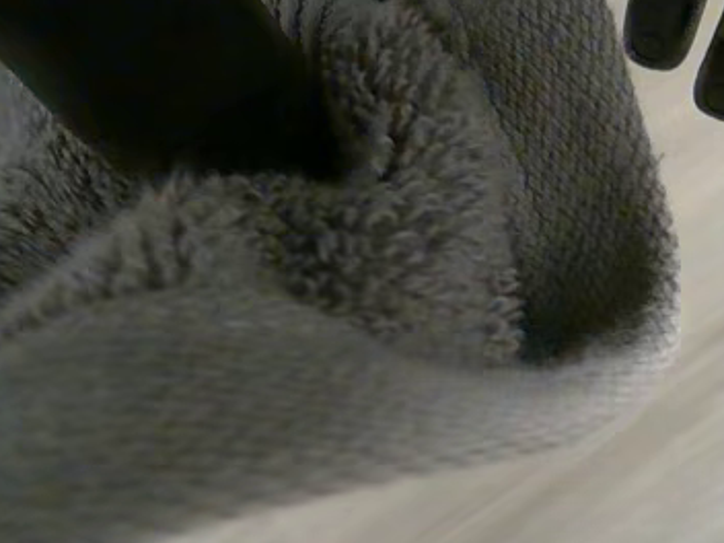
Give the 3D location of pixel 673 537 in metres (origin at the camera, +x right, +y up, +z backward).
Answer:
(0.213, -0.182, -0.535)

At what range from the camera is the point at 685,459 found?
56.2 centimetres

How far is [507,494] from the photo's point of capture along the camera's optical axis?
1.951 ft

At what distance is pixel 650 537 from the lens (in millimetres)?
540

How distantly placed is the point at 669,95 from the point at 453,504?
422 mm

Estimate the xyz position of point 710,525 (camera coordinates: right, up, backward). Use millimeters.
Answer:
(237, -173, -531)

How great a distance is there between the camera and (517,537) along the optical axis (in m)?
0.57

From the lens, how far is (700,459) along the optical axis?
0.56 metres

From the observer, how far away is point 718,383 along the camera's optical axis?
0.58m

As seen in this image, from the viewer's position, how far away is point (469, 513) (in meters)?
0.60

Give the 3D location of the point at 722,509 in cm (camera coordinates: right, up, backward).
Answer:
(24.7, -16.2, -53.4)

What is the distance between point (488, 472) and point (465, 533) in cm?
5.1

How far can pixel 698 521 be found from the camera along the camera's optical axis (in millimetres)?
535

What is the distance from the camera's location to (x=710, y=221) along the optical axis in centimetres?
65.5
